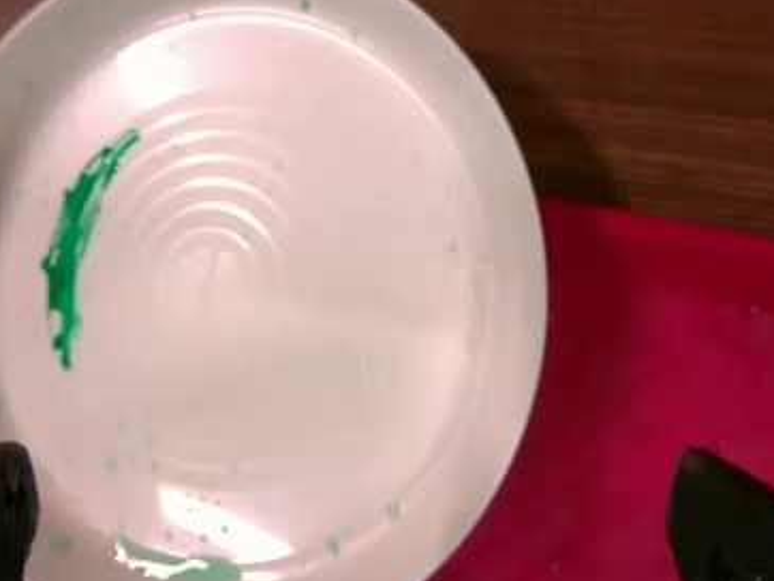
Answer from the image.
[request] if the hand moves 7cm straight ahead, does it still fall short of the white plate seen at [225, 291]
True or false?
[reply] true
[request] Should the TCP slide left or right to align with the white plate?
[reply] left
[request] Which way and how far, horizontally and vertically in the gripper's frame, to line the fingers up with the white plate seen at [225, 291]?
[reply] left: 3.9cm and down: 3.7cm
